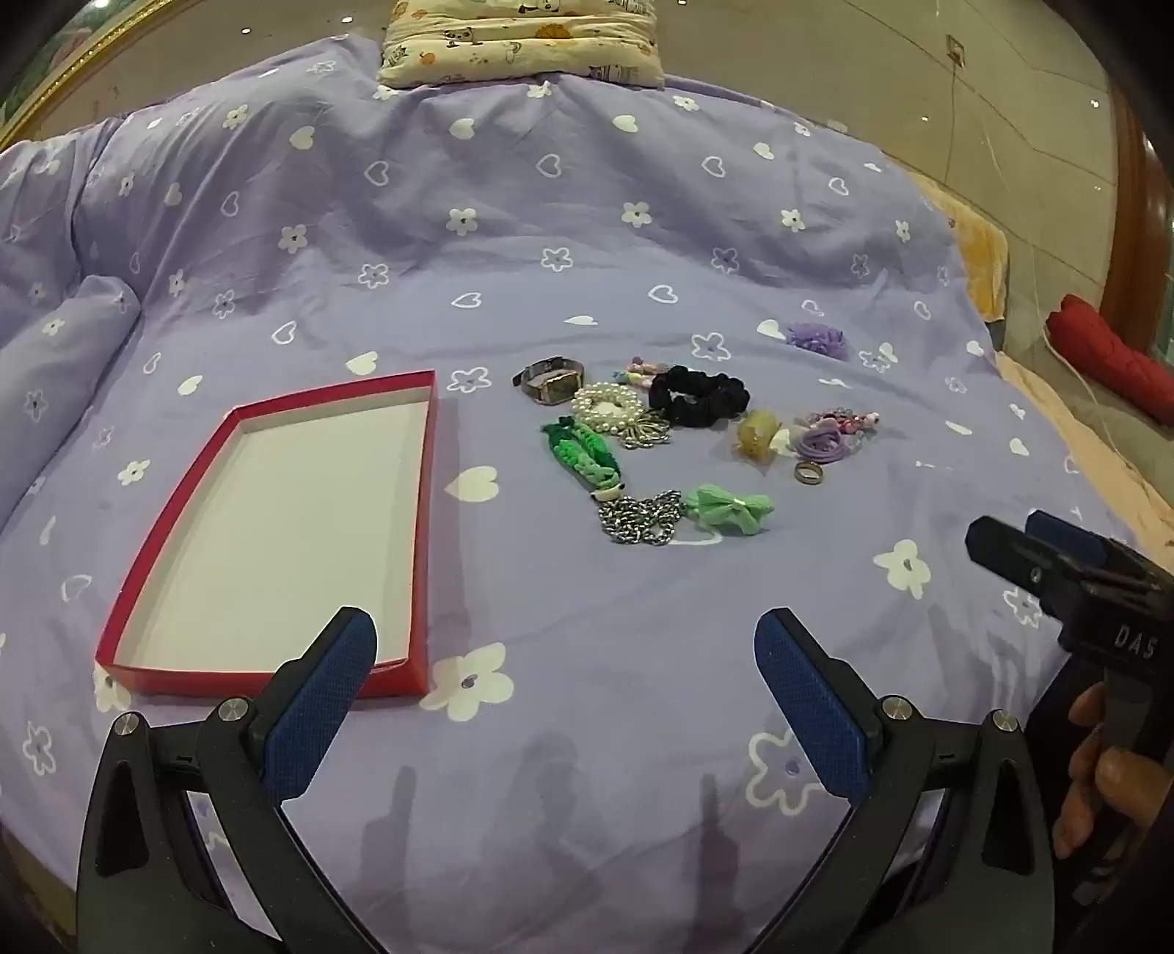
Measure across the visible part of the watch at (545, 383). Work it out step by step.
Real size: about 5.4 cm
Edges: (523, 391), (583, 371)
Size in pixels = sqrt((583 - 523)^2 + (391 - 371)^2) = 63 px
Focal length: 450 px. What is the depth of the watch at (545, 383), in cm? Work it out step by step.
Depth = focal length * real size / size in pixels = 450 * 5.4 / 63 = 38.6 cm
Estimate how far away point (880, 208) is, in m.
0.529
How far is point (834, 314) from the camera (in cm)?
56.5
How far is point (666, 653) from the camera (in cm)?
18.3
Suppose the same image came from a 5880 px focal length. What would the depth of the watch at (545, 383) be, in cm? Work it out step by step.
Depth = focal length * real size / size in pixels = 5880 * 5.4 / 63 = 504.0 cm
